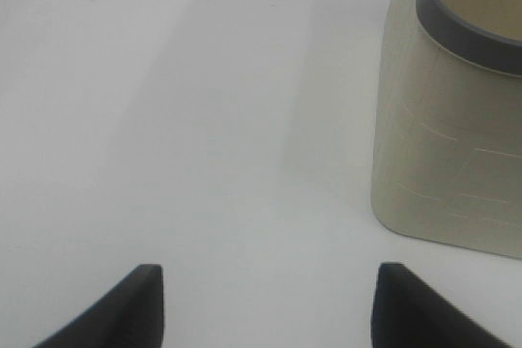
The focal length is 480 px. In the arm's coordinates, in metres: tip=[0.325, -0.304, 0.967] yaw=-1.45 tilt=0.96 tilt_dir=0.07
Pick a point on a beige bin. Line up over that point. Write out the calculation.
Beige bin: at (481, 151)
Going straight down, the gripper lands: below the image
Offset right in the image ≈ 0.146 m
Offset up in the image ≈ 0.136 m
Image right, in the arm's axes = (cos(yaw), sin(yaw)) = (cos(-1.45), sin(-1.45)) = (0.121, -0.993)
Image up, in the arm's axes = (-sin(yaw), cos(yaw)) = (0.993, 0.121)
Move = offset right * image right + offset up * image up = 0.146 * (0.121, -0.993) + 0.136 * (0.993, 0.121) = (0.153, -0.129) m
Goal = tip + move = (0.325, -0.304) + (0.153, -0.129) = (0.478, -0.433) m
Length of the move = sqrt(0.153^2 + (-0.129)^2) = 0.200 m
Lined up already (within 0.02 m)? 0.200 >= 0.02, so no
